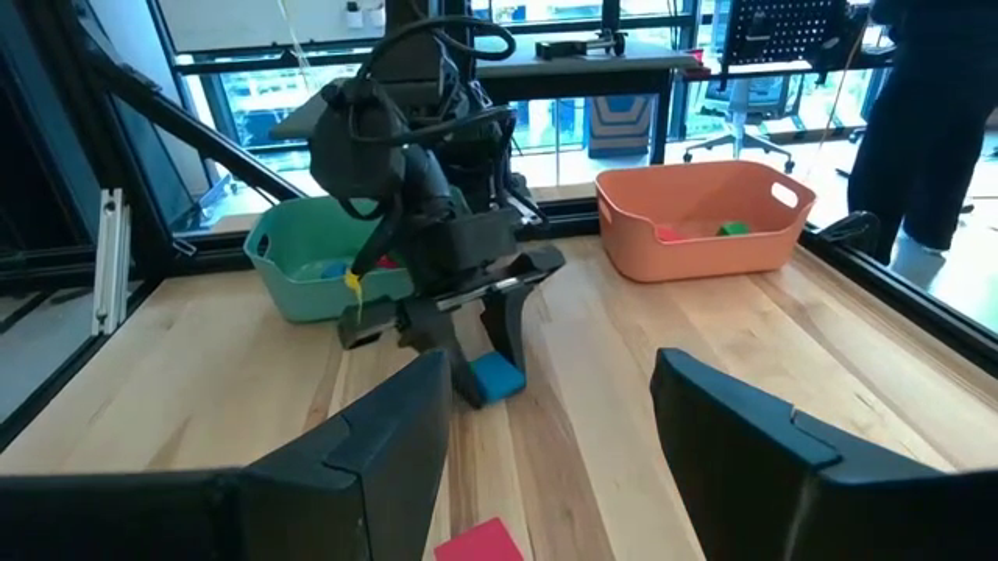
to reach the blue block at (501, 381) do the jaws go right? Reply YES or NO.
NO
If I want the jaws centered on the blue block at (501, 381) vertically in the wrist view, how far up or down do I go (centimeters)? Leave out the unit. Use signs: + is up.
-14.3
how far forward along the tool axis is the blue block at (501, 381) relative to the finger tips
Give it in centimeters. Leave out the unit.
22.7
